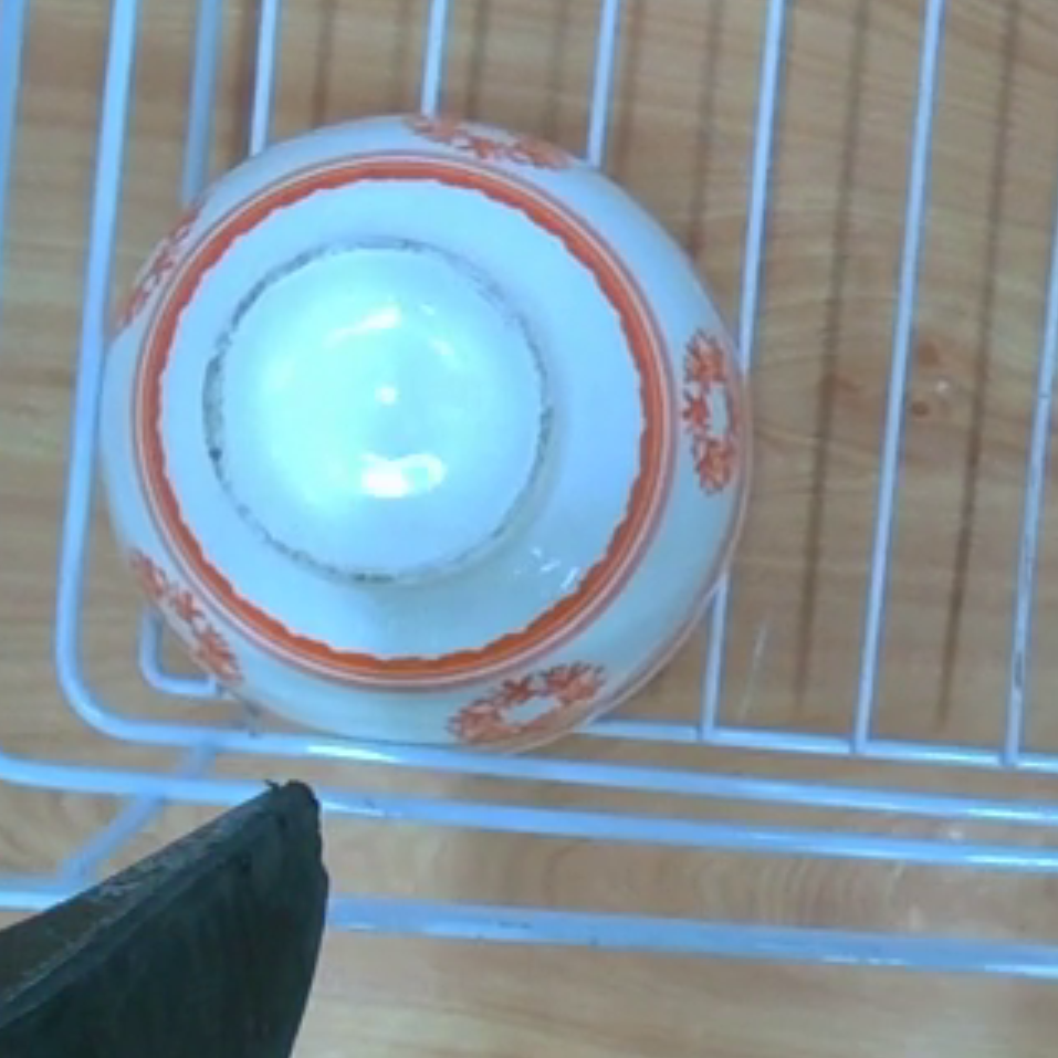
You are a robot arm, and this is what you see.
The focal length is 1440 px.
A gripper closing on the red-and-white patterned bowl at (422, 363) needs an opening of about 10 cm.
